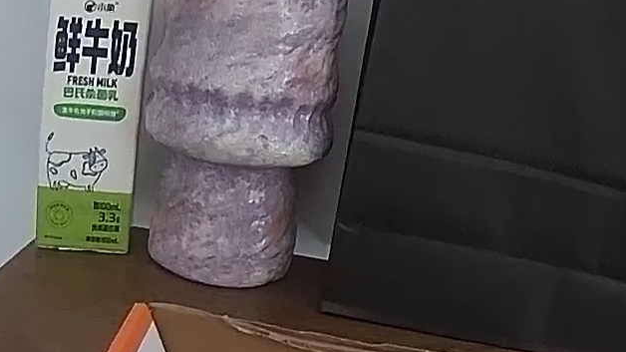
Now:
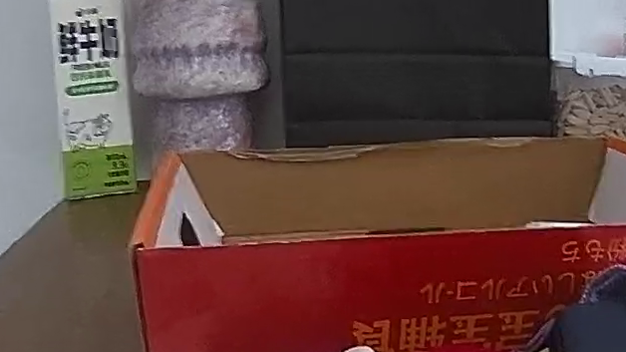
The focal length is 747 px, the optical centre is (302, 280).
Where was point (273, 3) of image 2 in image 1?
[356, 50]
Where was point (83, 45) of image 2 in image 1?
[87, 51]
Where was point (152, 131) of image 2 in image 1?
[158, 185]
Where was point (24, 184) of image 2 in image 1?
[2, 194]
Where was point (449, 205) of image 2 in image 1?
out of view
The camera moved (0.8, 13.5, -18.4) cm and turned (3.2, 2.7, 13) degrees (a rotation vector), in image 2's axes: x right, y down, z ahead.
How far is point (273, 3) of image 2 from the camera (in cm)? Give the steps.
Match in image 1: (356, 50)
Lens distortion: too large to triangulate
Depth by eye: about 72.7 cm
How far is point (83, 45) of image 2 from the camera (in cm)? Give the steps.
Match in image 1: (87, 51)
Lens distortion: too large to triangulate
Depth by eye: about 67.9 cm
